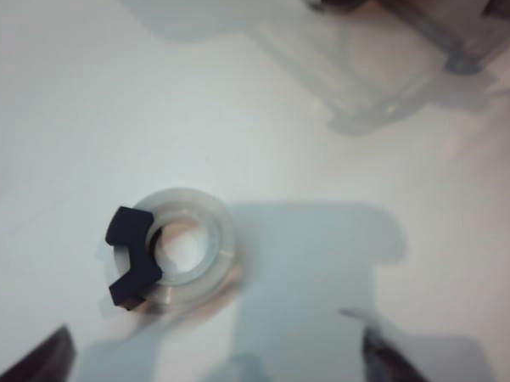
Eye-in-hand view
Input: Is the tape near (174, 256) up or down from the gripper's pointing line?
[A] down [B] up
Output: A
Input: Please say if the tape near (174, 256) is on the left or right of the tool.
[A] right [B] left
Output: B
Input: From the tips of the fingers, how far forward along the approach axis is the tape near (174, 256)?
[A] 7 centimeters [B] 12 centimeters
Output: A
